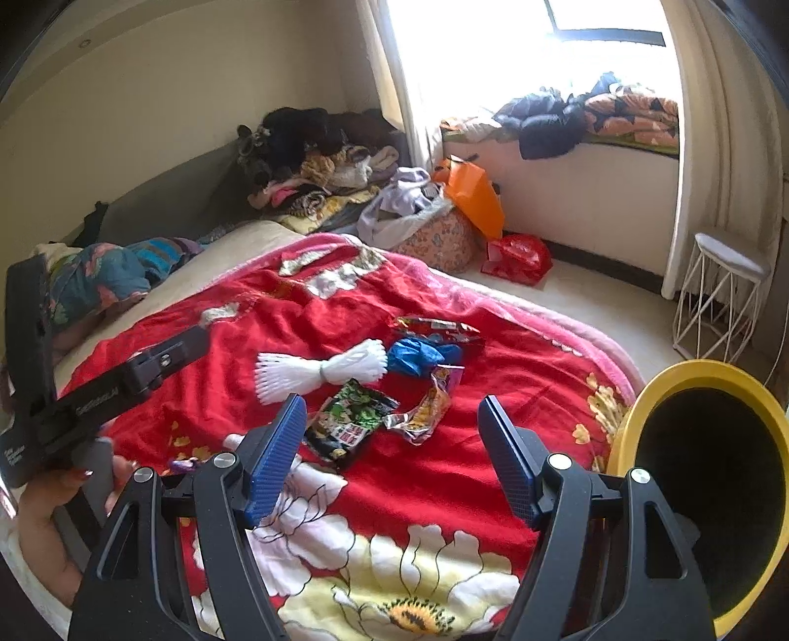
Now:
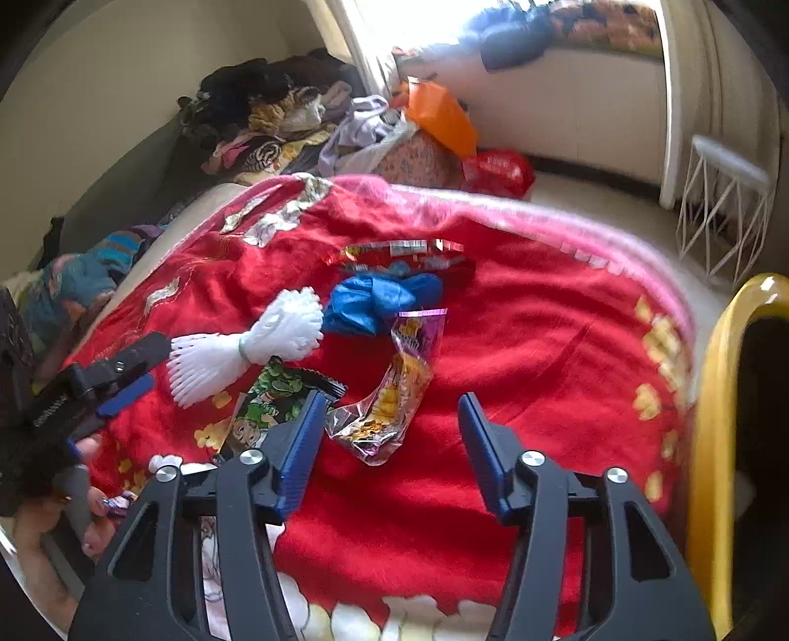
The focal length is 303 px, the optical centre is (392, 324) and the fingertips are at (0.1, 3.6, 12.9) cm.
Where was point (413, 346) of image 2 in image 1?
[442, 385]
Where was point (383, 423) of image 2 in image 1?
[420, 424]
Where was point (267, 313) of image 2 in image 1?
[353, 351]
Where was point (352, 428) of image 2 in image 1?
[401, 425]
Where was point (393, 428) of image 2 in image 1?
[426, 427]
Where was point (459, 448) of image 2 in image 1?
[463, 445]
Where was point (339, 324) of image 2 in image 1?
[398, 366]
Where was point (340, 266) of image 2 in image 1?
[396, 329]
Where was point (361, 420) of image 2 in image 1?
[406, 422]
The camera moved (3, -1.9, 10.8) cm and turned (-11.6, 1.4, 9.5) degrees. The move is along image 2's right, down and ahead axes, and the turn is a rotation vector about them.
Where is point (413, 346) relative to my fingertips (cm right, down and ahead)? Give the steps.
In image 1: (442, 385)
Lens distortion: small
Corrected for the turn = (442, 385) rotated by (11.6, -1.4, -9.5) degrees = (438, 315)
Disparity in y = 315 - 346 = -31 px
Pixels from centre = 315 - 324 = -9 px
Depth = (focal length * move down - pixels from centre * move ahead) / disparity = (303 * (-1.9) - (-9) * 10.8) / (-31) = (-575.7 - (-97.2)) / (-31) = -478.5 / (-31) = 15.4 cm
Right of the camera = (x - centre x) * depth / focal length = (413 - 392) * 15.4 / 303 = 1.1 cm
Down from the camera = (y - centre y) * depth / focal length = (346 - 324) * 15.4 / 303 = 1.1 cm
From the fingertips = (right, down, depth) - fingertips = (1.1, 1.1, 15.4) - (0.1, 3.6, 12.9) = (1.0, -2.5, 2.5) cm
Between the fingers? no
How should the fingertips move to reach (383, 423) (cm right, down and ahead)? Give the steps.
In image 1: (420, 424)
Lens distortion: small
Corrected for the turn = (420, 424) rotated by (11.6, -1.4, -9.5) degrees = (422, 354)
Disparity in y = 354 - 423 = -69 px
Pixels from centre = 354 - 324 = 30 px
Depth = (focal length * move down - pixels from centre * move ahead) / disparity = (303 * (-1.9) - 30 * 10.8) / (-69) = (-575.7 - 324) / (-69) = -899.7 / (-69) = 13.0 cm
Right of the camera: about -0.4 cm
Down from the camera: about 4.4 cm
From the fingertips = (right, down, depth) - fingertips = (-0.4, 4.4, 13.0) - (0.1, 3.6, 12.9) = (-0.5, 0.8, 0.1) cm
Between the fingers? yes
